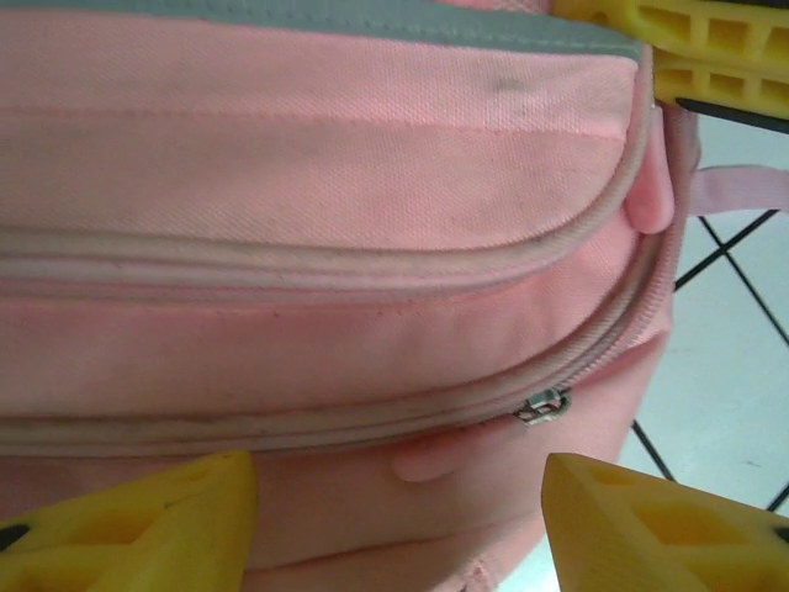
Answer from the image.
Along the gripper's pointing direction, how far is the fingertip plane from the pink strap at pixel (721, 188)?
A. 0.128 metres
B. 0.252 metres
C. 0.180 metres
C
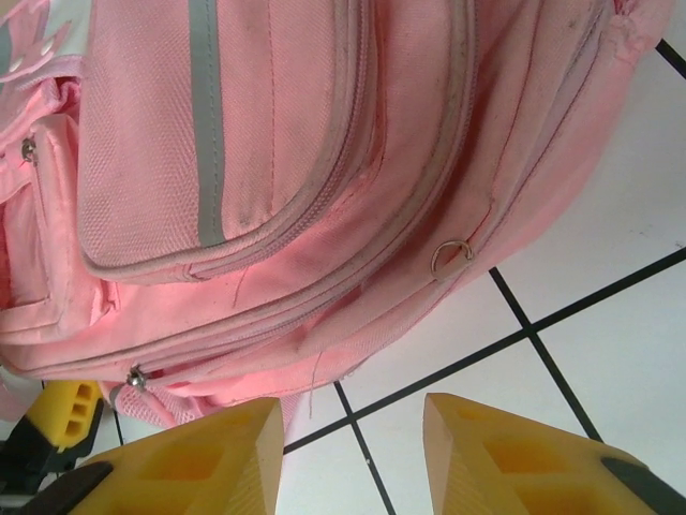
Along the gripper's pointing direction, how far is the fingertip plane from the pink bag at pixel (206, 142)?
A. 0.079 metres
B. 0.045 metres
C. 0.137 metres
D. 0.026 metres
A
